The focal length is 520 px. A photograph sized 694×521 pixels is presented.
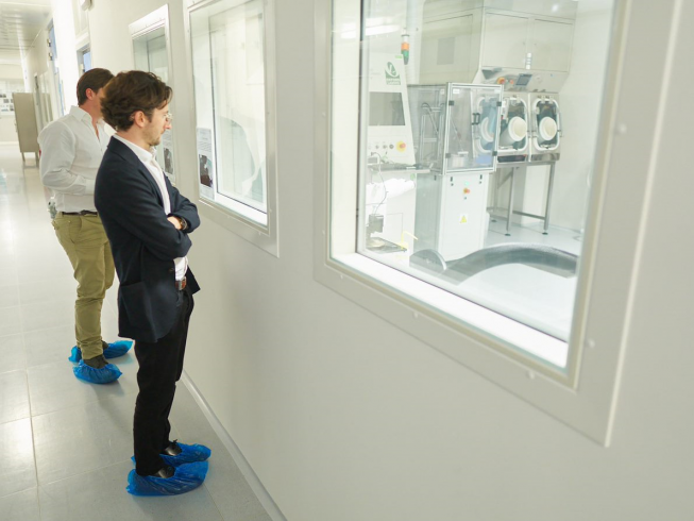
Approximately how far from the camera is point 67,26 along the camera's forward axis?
22.2ft

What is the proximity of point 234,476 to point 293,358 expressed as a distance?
946 mm

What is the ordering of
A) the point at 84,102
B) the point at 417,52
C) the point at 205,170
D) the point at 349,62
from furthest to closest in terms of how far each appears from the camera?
the point at 84,102 → the point at 205,170 → the point at 417,52 → the point at 349,62

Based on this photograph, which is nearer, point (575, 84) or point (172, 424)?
point (575, 84)

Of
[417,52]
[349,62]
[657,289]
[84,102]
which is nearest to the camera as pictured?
[657,289]

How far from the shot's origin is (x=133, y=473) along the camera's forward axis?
7.78ft

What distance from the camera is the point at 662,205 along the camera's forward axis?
0.75 metres

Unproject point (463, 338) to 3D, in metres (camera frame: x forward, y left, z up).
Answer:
(1.10, -0.25, -0.17)

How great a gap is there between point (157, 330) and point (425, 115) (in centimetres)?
155

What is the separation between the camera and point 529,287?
1231 millimetres

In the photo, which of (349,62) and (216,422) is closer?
(349,62)

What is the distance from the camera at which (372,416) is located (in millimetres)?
1502

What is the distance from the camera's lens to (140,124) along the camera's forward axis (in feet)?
6.35

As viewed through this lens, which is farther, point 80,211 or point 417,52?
point 80,211

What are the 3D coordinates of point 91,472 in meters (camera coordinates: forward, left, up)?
(2.48, 1.22, -1.01)

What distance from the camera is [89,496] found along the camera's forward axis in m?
2.33

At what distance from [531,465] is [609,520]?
16 cm

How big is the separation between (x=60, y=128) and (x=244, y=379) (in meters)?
1.84

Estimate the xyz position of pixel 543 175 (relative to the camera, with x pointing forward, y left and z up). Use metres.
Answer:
(2.18, -0.82, 0.35)

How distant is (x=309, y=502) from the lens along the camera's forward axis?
193 centimetres

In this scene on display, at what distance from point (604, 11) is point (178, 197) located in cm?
167

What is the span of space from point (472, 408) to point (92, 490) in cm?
202

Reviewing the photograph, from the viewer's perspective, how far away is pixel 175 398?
312 centimetres
